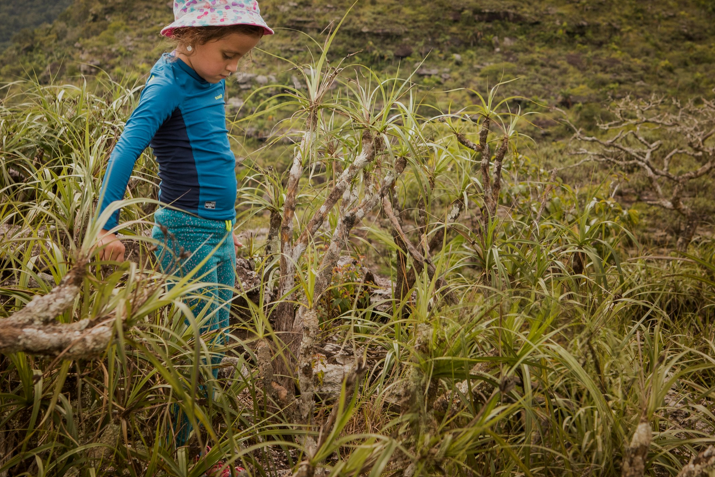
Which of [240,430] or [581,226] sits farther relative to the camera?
[581,226]

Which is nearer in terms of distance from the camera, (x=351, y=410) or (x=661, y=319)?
(x=351, y=410)

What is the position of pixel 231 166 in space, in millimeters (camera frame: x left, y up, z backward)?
(453, 273, -2182)

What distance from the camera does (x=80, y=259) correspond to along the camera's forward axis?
45.3 inches

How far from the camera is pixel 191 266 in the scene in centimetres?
220

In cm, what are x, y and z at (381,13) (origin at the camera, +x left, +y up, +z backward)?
(-111, 982, -2437)

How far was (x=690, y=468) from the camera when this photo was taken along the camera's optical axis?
1020 mm

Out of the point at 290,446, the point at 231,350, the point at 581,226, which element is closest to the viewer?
the point at 290,446

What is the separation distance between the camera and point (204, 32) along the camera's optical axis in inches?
76.7

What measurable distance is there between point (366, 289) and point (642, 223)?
3787 mm

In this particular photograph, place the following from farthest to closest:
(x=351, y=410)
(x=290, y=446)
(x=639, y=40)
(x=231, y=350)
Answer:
(x=639, y=40) → (x=231, y=350) → (x=290, y=446) → (x=351, y=410)

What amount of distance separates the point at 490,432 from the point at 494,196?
1403 millimetres

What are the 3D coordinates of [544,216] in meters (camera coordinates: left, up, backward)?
(-1.02, 0.12, -3.01)

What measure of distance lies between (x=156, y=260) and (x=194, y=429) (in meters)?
0.60

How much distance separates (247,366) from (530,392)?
3.05 feet

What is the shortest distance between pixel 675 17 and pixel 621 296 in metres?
25.3

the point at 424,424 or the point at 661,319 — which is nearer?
the point at 424,424

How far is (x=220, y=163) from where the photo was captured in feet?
7.03

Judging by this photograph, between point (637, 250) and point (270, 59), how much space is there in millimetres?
19489

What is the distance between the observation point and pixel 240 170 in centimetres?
312

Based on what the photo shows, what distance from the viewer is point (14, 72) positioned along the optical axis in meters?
17.6

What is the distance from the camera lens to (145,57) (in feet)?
61.7

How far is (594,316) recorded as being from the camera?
187 centimetres
